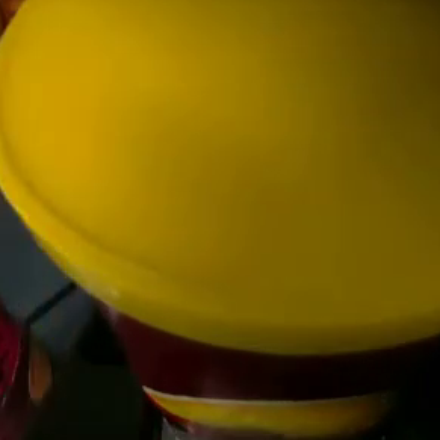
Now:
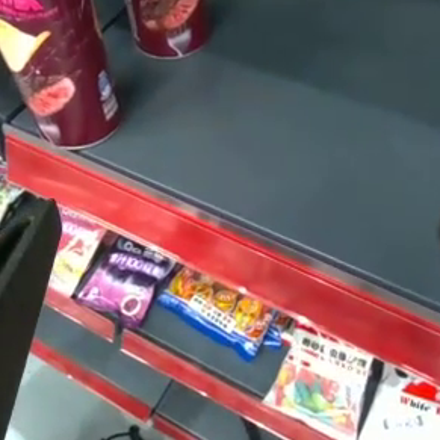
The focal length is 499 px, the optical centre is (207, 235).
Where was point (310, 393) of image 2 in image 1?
out of view
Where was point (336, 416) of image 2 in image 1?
out of view
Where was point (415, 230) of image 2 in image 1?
out of view
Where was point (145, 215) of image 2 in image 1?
out of view
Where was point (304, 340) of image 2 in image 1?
out of view
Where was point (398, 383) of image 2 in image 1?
out of view
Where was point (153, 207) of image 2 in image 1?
out of view
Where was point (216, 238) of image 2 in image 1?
out of view
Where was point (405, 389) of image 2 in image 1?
out of view
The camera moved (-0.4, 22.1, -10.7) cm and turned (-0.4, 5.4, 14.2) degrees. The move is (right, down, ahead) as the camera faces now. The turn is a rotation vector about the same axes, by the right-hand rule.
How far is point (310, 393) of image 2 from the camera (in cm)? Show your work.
Match in image 1: out of view, so can't triangulate
Depth by eye ~ 65.0 cm
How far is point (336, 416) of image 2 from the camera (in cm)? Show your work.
Match in image 1: out of view, so can't triangulate
Depth by eye ~ 63.6 cm
